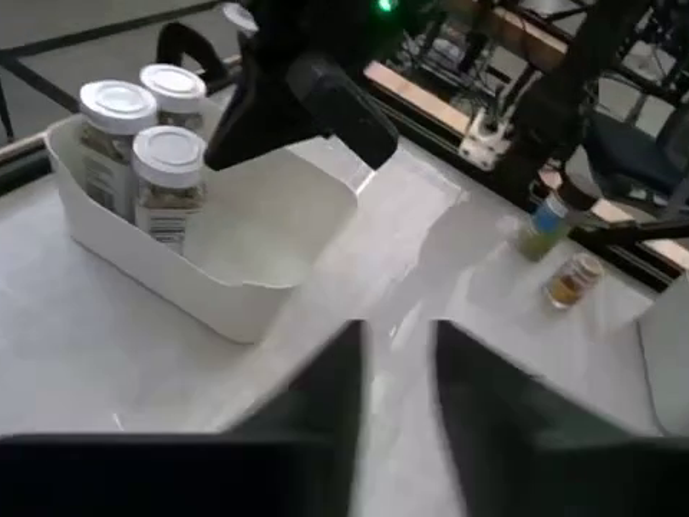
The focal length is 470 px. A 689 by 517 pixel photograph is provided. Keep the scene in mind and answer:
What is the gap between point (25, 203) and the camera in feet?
1.172

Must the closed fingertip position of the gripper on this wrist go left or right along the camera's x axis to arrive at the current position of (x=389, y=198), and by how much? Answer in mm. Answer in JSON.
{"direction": "right", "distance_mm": 38}

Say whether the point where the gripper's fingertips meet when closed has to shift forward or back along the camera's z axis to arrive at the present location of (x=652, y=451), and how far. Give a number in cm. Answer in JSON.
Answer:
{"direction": "back", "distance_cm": 7.3}

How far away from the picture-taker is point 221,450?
34mm

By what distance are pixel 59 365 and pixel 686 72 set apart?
178.5cm

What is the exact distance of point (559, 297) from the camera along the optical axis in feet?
1.638

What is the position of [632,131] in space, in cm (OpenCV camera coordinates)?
(131.4, -58.0, 206.5)

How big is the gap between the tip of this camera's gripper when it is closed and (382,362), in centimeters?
27.4

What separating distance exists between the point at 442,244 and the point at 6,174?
39.5cm

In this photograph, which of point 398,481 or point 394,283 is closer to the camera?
point 398,481

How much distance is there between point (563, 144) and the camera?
55.7 centimetres

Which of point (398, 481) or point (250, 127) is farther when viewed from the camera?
point (398, 481)

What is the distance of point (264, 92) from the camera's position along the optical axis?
24.9cm

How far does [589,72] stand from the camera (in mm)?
496

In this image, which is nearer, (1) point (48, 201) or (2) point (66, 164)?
(2) point (66, 164)

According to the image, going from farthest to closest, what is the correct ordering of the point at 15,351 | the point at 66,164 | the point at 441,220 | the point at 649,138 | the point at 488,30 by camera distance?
the point at 649,138 > the point at 488,30 > the point at 441,220 > the point at 66,164 > the point at 15,351

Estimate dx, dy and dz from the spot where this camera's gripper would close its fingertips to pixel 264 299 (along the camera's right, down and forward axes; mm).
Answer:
(-64, 6, 188)

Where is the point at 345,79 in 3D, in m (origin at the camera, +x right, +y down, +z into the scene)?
(0.000, -0.073, 0.191)

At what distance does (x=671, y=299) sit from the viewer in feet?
1.636

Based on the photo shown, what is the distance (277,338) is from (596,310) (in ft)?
1.251

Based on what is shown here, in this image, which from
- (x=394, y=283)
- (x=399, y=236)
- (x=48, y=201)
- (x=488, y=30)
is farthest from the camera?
(x=488, y=30)

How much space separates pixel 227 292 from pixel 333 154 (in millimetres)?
295

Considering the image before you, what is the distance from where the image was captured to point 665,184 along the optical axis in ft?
5.829

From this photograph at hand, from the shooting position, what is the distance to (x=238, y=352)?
0.336 metres

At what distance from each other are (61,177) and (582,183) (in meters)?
0.479

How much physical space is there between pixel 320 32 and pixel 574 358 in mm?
399

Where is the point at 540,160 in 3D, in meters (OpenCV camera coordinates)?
(0.251, -0.126, 0.585)
